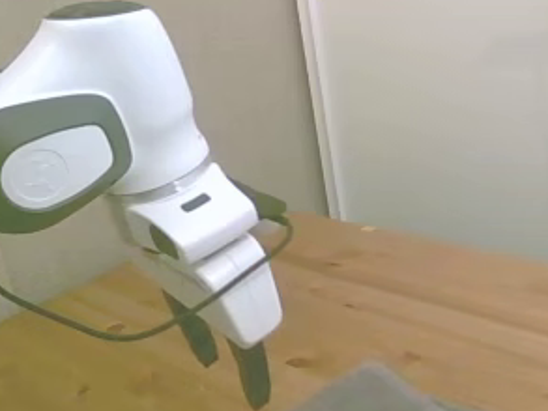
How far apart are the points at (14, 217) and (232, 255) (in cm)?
14.7
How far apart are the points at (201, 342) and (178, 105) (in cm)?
25.9
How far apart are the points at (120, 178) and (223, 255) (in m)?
0.090
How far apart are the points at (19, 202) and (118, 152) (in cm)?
6.8
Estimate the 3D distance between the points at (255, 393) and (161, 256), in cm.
13.8
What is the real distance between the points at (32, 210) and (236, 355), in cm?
21.3
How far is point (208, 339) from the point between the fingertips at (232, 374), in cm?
4.4
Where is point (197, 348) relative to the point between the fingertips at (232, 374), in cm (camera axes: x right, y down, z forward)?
-3.6, -1.8, 1.8
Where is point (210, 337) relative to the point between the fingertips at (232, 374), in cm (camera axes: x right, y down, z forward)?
-2.5, -2.6, 2.5
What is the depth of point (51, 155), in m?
0.463
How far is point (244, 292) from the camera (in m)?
0.528
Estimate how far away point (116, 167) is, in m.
0.493
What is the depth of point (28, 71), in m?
0.479
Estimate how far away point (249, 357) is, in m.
0.594
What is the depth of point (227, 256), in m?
0.526
